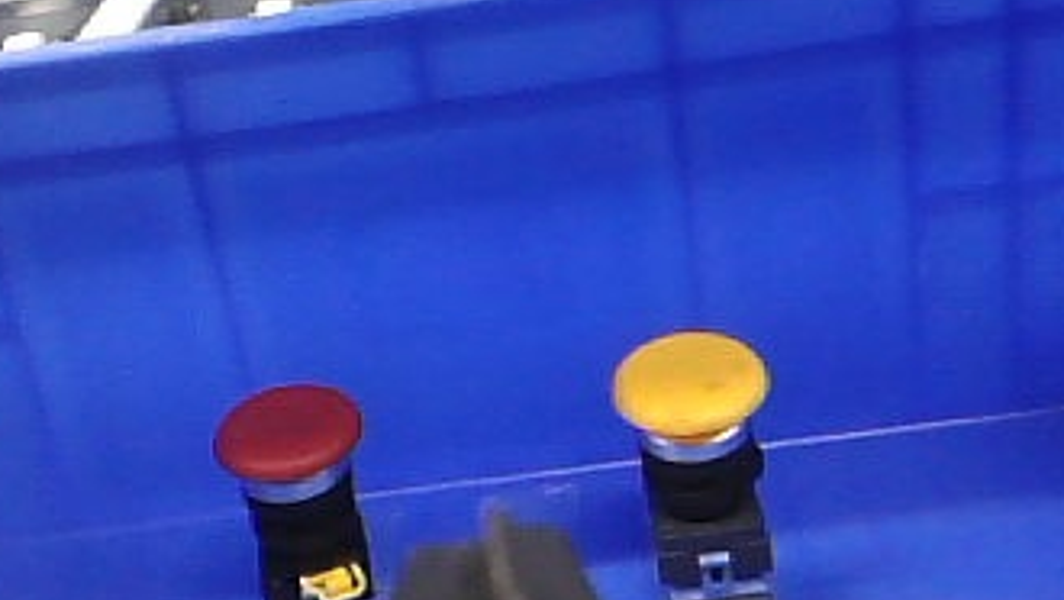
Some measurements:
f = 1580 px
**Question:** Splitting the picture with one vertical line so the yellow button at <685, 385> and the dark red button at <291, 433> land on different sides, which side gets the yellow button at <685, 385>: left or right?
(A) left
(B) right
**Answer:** (B) right

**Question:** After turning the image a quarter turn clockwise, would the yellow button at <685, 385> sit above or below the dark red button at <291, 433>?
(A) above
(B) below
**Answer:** (B) below

